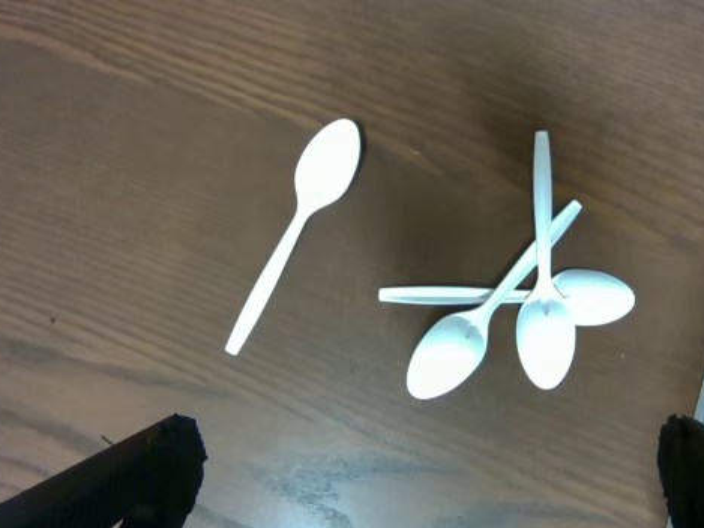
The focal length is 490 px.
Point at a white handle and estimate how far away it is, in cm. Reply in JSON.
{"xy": [260, 294], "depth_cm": 31.6}
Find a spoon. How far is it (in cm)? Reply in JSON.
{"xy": [326, 167], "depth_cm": 32.3}
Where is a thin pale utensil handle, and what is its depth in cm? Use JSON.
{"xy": [566, 216], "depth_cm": 33.0}
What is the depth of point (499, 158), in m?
0.340
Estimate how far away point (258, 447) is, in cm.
29.9
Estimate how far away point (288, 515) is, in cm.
29.2
